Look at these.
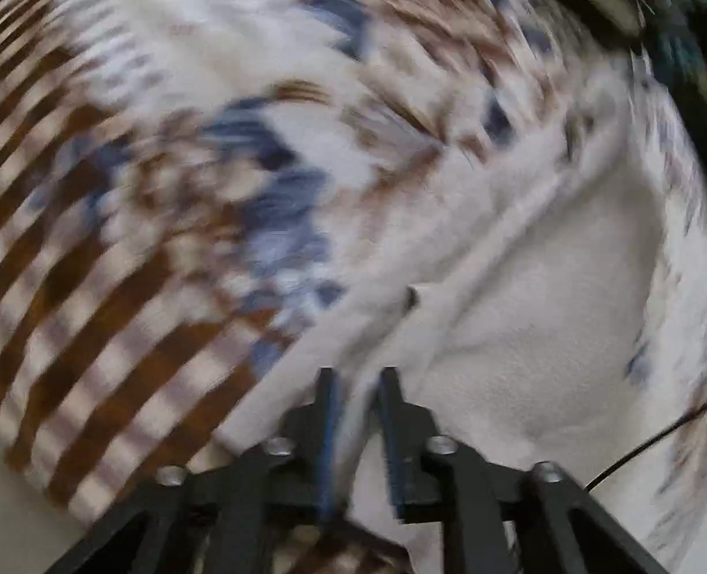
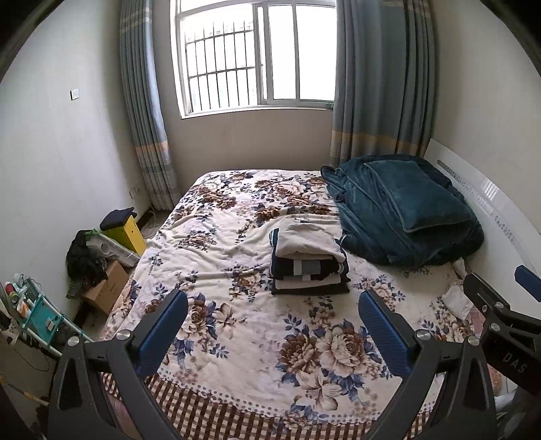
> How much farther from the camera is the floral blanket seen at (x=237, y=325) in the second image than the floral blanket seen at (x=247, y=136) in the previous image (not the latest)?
49.8 centimeters
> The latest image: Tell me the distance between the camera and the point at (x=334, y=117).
Around 144.1 centimeters
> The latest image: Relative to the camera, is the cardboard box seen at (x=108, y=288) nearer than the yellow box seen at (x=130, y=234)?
Yes
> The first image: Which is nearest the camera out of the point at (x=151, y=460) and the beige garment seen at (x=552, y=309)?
The point at (x=151, y=460)
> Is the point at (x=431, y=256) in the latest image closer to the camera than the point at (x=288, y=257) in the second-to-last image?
No
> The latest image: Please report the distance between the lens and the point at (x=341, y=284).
Around 72.8 centimeters
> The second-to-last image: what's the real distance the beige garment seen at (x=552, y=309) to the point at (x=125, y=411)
Around 22.5 centimeters
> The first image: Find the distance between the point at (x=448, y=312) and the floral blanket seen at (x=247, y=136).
Around 12.6 centimeters
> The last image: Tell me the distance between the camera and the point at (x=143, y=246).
Around 160.9 centimeters
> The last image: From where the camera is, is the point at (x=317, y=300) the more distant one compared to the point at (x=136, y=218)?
No
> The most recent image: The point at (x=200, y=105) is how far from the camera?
Around 178.3 centimeters
